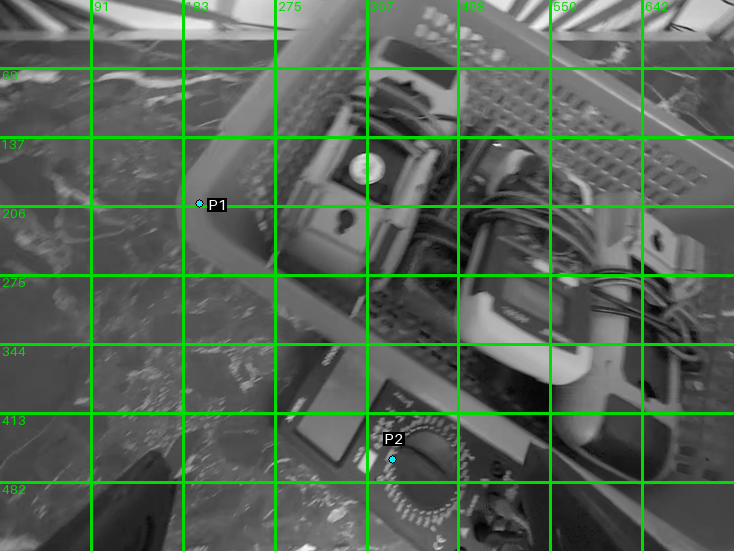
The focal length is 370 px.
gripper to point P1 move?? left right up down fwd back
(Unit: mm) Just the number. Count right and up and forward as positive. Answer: -78, +24, +122
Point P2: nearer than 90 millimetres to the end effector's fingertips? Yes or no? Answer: no
